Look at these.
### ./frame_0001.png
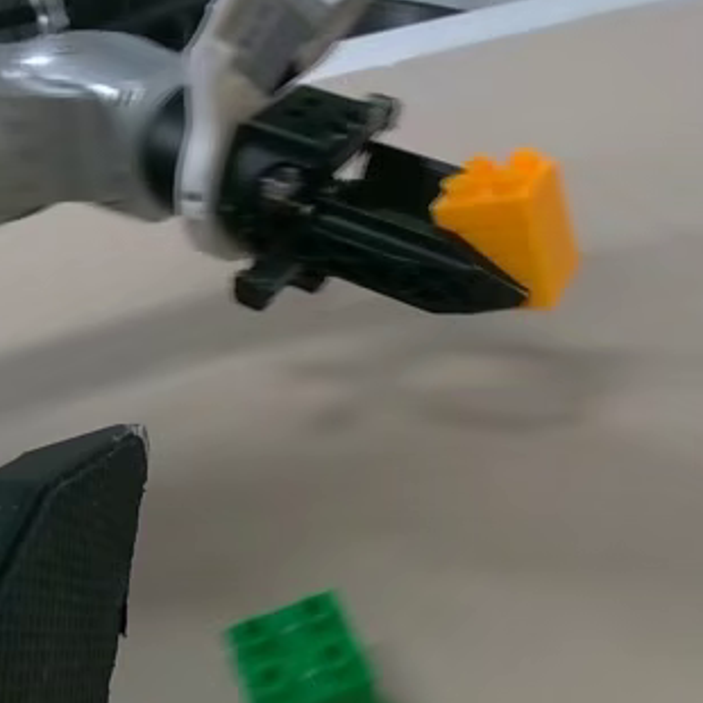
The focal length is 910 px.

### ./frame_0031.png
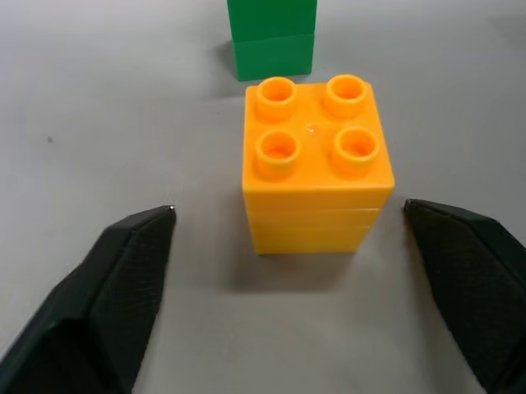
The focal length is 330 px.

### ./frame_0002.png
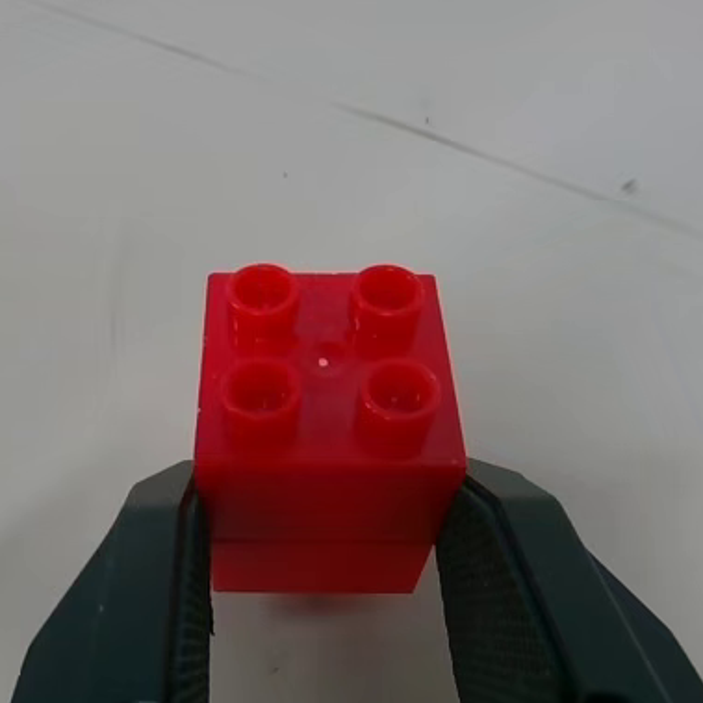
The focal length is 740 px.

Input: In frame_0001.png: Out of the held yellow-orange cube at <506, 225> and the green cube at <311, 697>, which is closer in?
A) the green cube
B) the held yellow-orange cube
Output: A
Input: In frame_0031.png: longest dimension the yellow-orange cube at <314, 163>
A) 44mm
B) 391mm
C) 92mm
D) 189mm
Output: A
